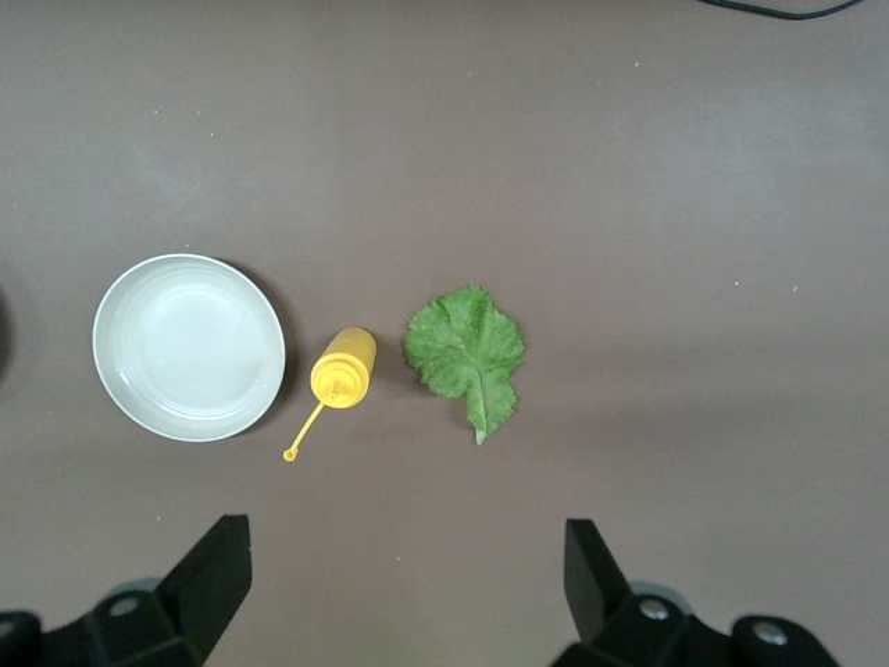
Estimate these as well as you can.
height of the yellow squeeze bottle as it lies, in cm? 14.9 cm
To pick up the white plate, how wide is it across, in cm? 19.6 cm
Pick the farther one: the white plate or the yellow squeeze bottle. the white plate
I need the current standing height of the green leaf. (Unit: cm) 3.7 cm
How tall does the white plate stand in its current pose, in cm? 2.1 cm
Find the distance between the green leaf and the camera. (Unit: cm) 55.2 cm
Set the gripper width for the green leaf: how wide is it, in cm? 13.9 cm
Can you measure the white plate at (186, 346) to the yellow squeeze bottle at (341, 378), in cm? 23.7 cm
